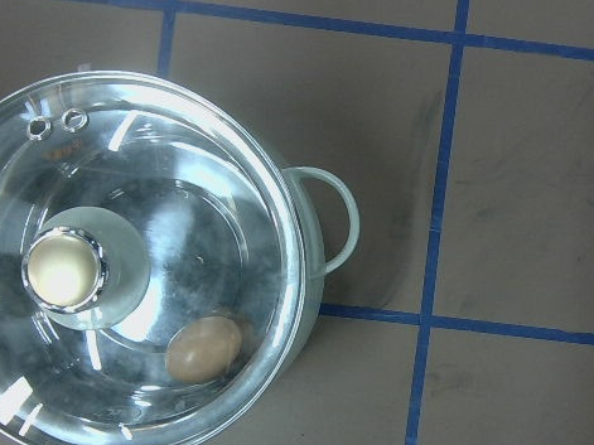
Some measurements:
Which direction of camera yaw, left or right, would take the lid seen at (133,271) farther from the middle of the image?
Right.
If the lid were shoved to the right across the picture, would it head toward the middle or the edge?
The middle.
